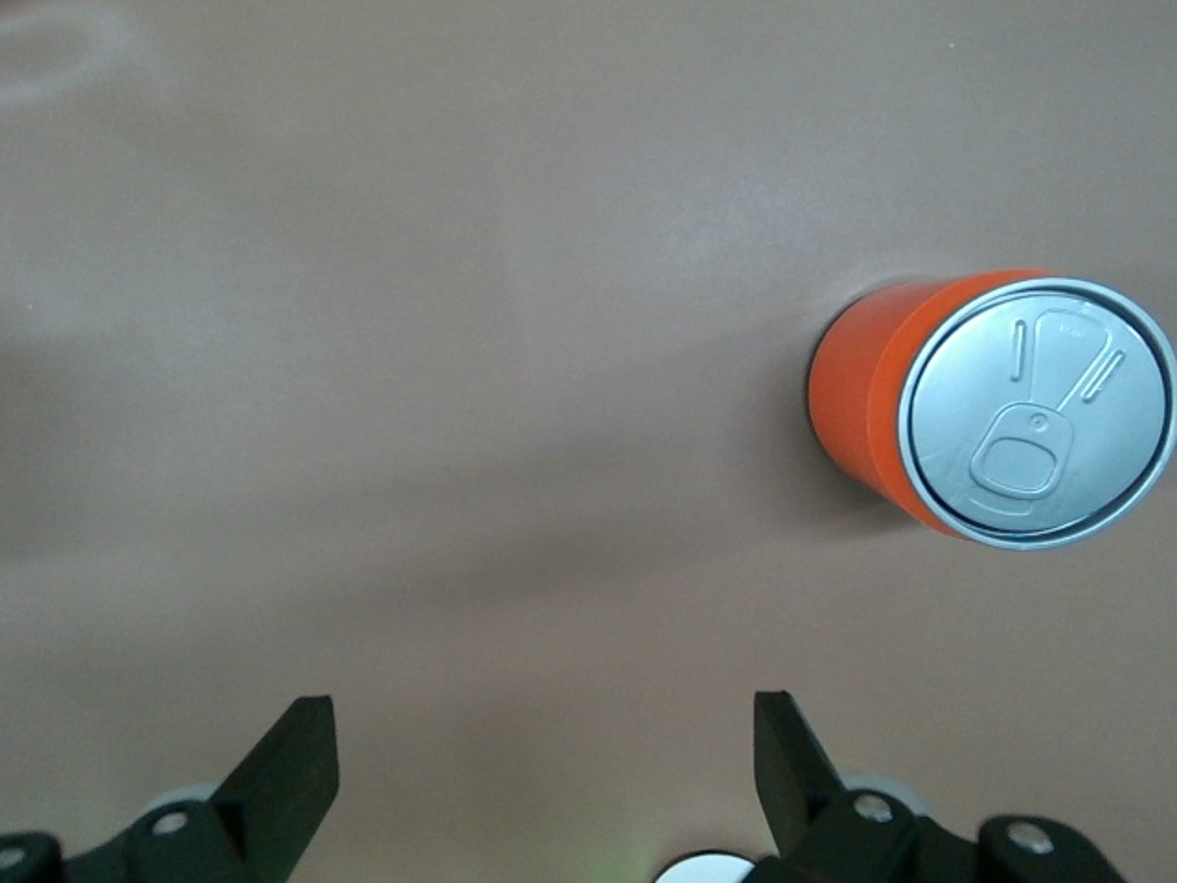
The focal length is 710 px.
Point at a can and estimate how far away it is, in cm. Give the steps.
Position in the image: (999, 400)
Edge pixels: (993, 271), (993, 545)
Apparent size = 545 - 271 = 274 px
Real size ≈ 16.8 cm
Depth = focal length * real size / apparent size = 710 * 16.8 / 274 = 43.5 cm
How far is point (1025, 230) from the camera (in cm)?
59.1
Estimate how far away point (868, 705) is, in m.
0.677
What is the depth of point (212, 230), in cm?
64.2
